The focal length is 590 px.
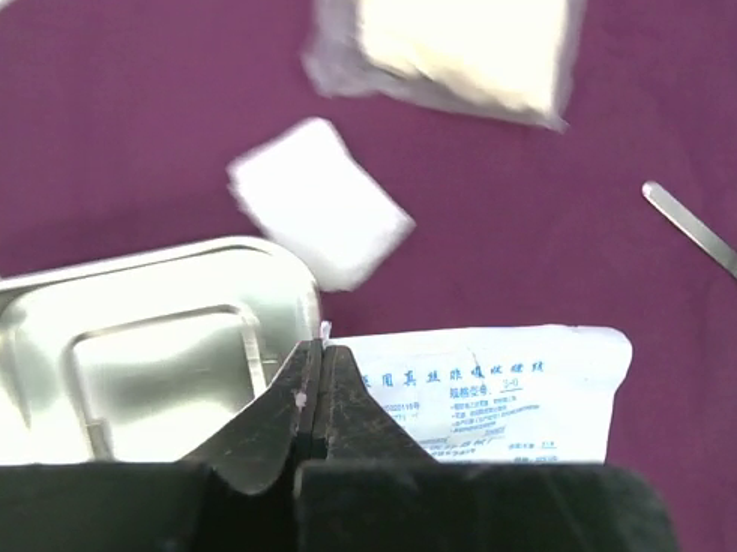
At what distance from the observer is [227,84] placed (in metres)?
0.269

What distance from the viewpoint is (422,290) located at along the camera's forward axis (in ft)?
0.955

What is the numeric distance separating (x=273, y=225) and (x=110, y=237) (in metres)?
0.079

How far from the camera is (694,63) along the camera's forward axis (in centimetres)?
29.0

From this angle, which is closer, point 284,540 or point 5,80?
point 284,540

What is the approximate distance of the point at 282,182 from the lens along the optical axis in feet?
0.866

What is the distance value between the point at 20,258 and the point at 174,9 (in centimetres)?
13.6

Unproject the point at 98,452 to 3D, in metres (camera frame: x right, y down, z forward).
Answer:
(-0.134, 0.087, 0.283)

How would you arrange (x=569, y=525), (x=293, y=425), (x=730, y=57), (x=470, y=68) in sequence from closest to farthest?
(x=569, y=525) → (x=293, y=425) → (x=470, y=68) → (x=730, y=57)

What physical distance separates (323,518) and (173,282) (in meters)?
0.253

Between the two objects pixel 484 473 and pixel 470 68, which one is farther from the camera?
pixel 470 68

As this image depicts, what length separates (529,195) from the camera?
0.953ft

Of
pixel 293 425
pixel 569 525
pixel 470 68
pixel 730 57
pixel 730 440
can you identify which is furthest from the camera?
pixel 730 440

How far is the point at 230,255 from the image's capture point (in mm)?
276

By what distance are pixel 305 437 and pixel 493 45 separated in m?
0.220

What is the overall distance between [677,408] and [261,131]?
25.7cm

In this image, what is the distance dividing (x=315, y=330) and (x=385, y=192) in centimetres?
7.8

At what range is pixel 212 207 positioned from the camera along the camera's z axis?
0.275 meters

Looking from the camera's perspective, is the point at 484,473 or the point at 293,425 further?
the point at 293,425

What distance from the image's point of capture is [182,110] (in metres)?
0.268

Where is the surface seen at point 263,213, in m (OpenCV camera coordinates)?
(-0.048, -0.028, 0.265)

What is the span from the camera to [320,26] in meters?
0.260

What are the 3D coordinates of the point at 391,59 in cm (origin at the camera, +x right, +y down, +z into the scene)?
(1.0, -9.5, 26.1)
